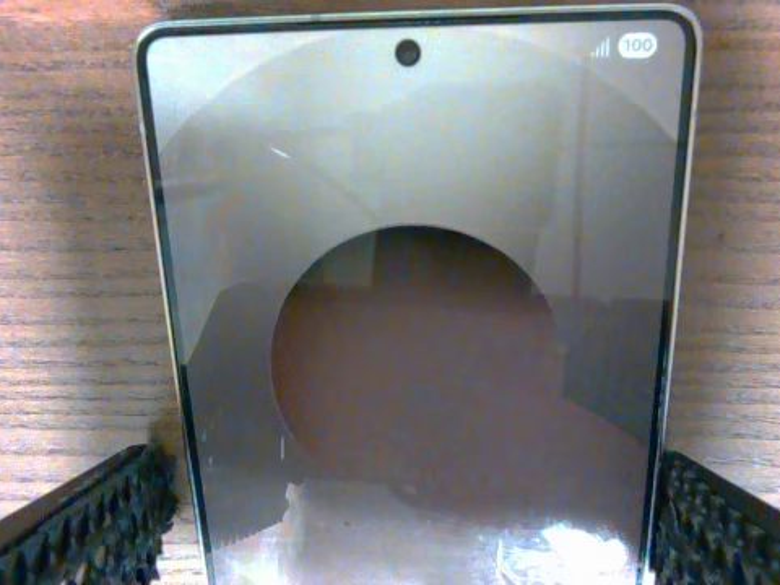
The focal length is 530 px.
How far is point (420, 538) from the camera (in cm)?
9.7
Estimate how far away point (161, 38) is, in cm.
7.5
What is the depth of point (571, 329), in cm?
8.6
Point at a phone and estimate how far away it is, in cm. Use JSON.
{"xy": [420, 163], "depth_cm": 7.9}
